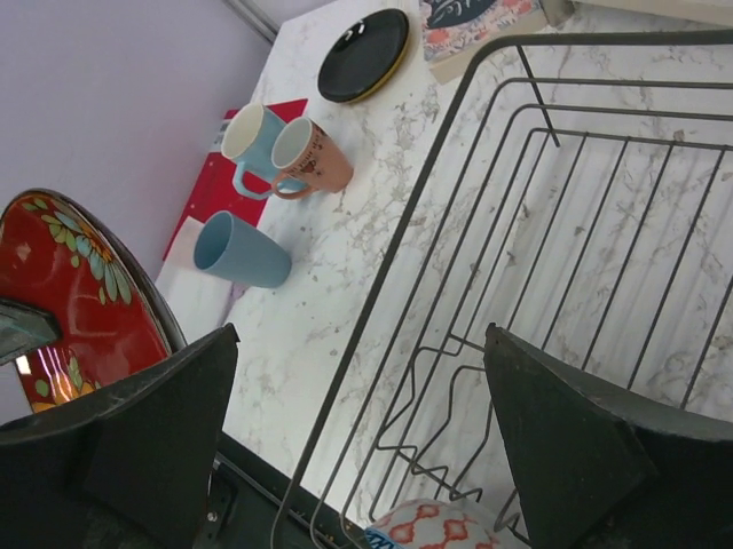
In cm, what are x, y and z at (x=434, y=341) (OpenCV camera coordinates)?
(6.5, 6.2, 41.9)

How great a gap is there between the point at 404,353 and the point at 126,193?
1.946 feet

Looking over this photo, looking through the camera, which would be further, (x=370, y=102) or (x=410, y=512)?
(x=370, y=102)

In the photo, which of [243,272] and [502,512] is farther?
[243,272]

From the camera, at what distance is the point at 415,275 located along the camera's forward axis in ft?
1.50

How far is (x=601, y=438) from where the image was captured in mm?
75

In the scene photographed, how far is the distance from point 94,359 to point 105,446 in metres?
0.16

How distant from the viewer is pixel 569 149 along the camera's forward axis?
398 millimetres

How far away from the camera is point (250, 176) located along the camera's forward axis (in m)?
0.73

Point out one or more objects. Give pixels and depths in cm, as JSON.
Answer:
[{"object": "salmon-pink mug", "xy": [312, 158], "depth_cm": 51.3}]

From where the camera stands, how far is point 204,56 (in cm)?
82.1

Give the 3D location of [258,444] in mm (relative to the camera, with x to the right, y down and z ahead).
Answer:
(-123, 196, 517)

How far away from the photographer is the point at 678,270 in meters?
0.32

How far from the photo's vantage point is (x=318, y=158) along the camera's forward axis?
0.52 metres

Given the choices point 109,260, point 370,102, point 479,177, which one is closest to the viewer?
point 109,260

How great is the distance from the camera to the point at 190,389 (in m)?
0.11

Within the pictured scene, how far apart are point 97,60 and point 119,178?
18.5cm

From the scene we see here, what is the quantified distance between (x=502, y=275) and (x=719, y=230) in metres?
0.16
